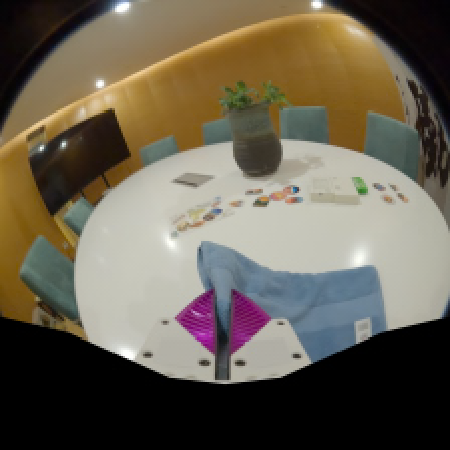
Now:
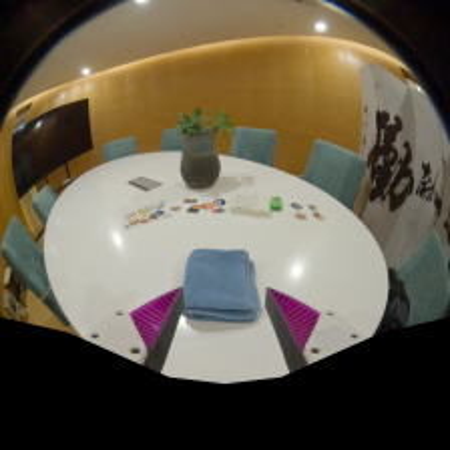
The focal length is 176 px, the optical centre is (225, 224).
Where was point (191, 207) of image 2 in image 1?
[258, 200]
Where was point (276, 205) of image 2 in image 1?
[360, 187]
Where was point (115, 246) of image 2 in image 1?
[160, 261]
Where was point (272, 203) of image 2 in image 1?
[356, 185]
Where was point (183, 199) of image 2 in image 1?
[245, 191]
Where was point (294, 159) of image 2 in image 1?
[344, 138]
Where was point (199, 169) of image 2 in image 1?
[259, 151]
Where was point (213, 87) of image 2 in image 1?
[243, 74]
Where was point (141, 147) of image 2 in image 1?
[183, 147]
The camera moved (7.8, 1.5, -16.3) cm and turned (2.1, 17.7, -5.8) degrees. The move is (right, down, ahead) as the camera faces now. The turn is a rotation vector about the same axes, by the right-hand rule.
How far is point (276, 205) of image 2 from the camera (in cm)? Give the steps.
In image 1: (360, 187)
Lens distortion: too large to triangulate
Depth by eye ~ 68.4 cm
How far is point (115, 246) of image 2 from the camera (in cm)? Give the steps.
In image 1: (160, 261)
Lens distortion: too large to triangulate
Depth by eye ~ 52.9 cm
